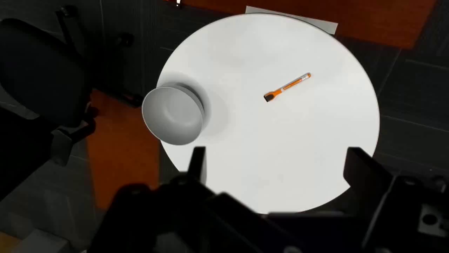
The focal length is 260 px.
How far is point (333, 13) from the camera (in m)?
1.097
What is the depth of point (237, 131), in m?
0.714
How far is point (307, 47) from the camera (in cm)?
57.0
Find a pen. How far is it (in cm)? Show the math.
Position in the image: (288, 87)
Opposite edges: (265, 99), (311, 75)
Apparent size = sqrt((311 - 265)^2 + (99 - 75)^2) = 52 px
Physical size: about 12.0 cm
Depth = focal length * physical size / apparent size = 260 * 12.0 / 52 = 60.0 cm
